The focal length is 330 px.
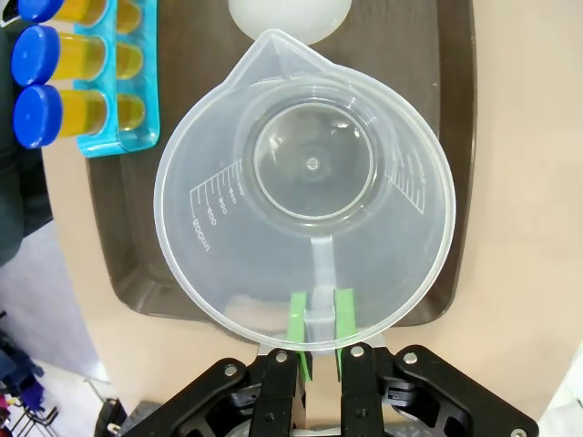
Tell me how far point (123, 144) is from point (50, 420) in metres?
3.20

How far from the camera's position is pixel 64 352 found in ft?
5.49

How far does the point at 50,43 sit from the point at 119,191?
15.1 cm

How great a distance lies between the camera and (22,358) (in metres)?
1.73

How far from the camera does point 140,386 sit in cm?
34.8

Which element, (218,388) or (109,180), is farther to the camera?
(109,180)

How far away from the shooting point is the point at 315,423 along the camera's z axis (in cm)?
33.6

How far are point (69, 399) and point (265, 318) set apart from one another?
110.18 inches

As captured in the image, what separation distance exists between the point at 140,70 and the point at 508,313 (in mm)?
382

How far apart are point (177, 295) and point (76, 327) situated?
1.81 m

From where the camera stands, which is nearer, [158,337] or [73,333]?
[158,337]

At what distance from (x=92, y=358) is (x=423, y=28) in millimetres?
2175

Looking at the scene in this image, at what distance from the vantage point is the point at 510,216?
23.7cm

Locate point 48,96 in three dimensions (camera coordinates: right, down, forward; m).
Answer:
(-0.125, -0.065, 0.127)

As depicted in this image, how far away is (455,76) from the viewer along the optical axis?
193 mm

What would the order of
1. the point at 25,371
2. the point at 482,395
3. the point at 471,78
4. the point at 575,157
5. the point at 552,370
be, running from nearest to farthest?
the point at 482,395
the point at 471,78
the point at 575,157
the point at 552,370
the point at 25,371

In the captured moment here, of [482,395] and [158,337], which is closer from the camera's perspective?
[482,395]

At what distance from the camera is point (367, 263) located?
0.496 feet

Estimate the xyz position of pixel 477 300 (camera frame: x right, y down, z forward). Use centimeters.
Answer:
(16.9, 7.1, 26.6)

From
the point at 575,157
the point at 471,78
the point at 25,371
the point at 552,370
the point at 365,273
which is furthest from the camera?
the point at 25,371

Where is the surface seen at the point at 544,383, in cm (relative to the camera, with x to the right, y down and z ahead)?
(32.0, 20.5, 29.8)

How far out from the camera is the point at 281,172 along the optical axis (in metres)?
0.21

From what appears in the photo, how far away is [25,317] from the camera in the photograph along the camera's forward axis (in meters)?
1.63
